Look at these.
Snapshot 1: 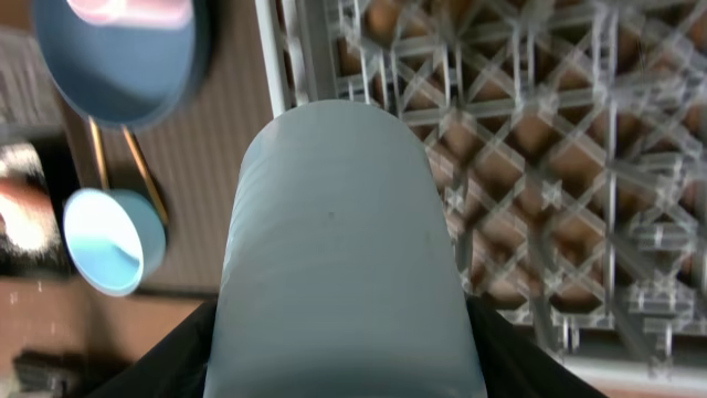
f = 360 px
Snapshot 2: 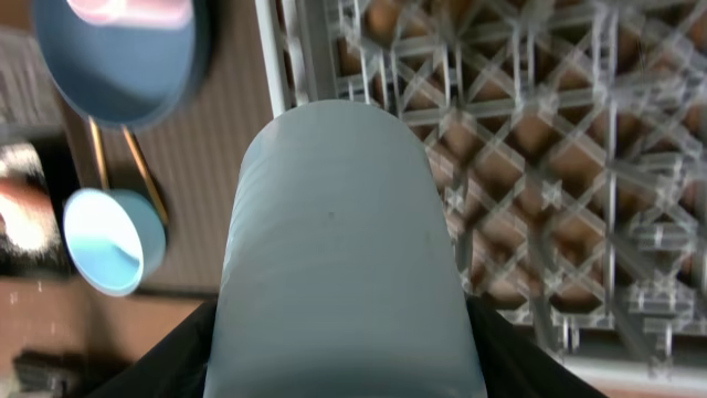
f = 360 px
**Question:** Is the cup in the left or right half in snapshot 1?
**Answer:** left

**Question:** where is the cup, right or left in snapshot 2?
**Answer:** left

